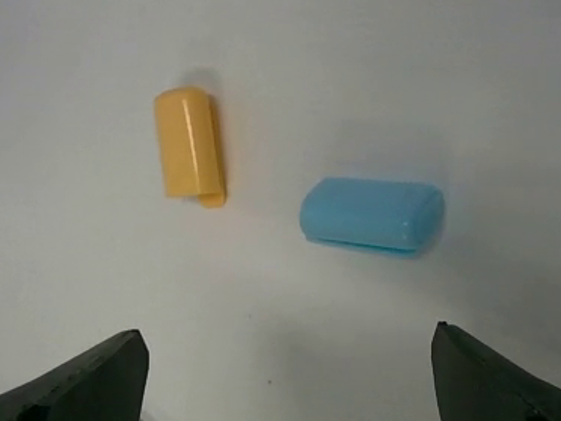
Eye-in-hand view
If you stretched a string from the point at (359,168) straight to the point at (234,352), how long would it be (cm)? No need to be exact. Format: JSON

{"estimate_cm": 9}

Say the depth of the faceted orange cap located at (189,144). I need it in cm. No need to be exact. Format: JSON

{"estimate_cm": 22}

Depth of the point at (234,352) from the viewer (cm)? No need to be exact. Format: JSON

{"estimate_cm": 24}

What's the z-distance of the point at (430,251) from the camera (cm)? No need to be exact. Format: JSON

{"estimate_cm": 18}

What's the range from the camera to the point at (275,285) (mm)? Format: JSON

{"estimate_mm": 222}

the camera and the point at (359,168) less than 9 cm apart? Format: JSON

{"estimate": false}

